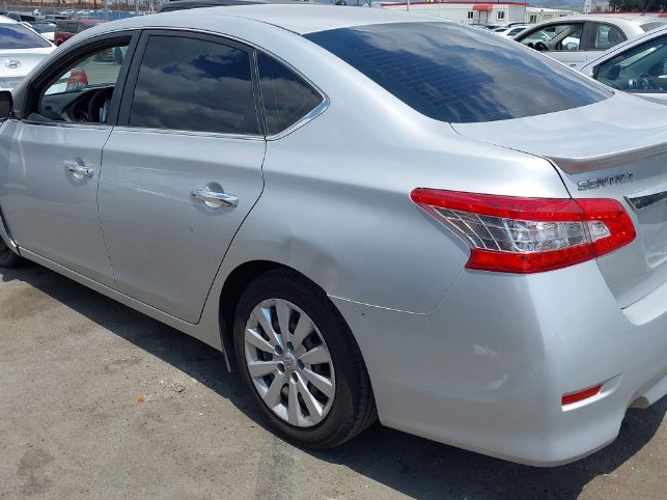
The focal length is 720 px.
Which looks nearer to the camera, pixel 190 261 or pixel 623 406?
pixel 623 406

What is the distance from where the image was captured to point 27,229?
4138mm

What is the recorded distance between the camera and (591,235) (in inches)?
83.5

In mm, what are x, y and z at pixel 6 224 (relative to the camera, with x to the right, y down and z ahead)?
(-1982, -156, 4374)

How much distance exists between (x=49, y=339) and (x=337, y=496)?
2025 millimetres

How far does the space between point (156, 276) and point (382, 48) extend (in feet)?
4.67

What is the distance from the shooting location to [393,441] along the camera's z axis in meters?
2.96

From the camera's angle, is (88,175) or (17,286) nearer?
(88,175)

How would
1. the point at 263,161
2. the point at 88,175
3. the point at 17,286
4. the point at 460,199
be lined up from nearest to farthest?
the point at 460,199
the point at 263,161
the point at 88,175
the point at 17,286

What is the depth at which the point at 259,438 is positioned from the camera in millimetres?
2989

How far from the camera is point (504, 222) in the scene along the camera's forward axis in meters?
2.08

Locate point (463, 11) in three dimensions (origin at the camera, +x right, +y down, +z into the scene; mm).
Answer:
(10901, -20015, 59473)

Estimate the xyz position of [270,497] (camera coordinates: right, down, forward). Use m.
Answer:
(-0.23, 0.90, 2.63)

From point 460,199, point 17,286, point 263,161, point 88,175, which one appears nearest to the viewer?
point 460,199

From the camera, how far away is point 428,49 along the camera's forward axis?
295cm

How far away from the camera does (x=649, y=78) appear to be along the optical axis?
17.2ft

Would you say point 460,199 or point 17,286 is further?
point 17,286

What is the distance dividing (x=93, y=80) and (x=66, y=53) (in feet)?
1.26

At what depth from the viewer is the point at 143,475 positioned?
2.76 m

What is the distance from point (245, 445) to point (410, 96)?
1534 mm

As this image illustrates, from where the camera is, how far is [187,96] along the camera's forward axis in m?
3.12

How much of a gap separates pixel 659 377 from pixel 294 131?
1.54 m

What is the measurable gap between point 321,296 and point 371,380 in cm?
34
